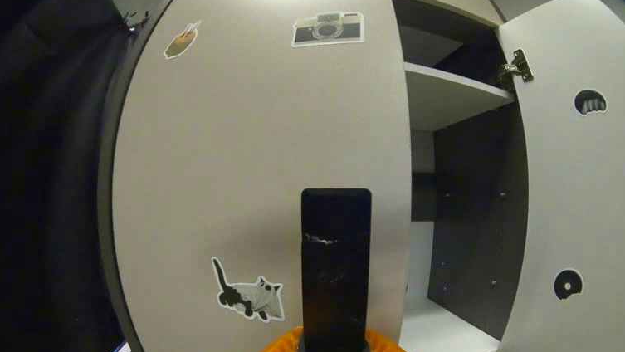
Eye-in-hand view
The surface at x=236, y=87 sits 162 millimetres from the camera.
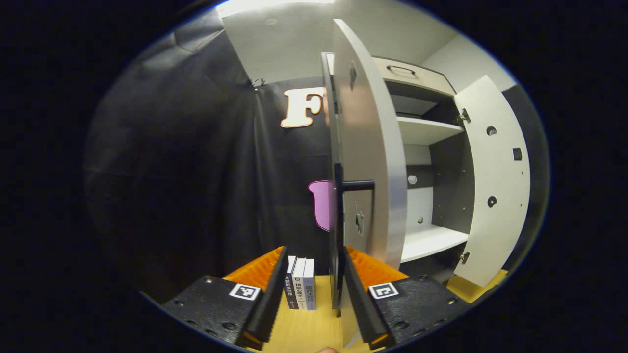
The surface at x=180, y=190 sits 439 millimetres from the camera.
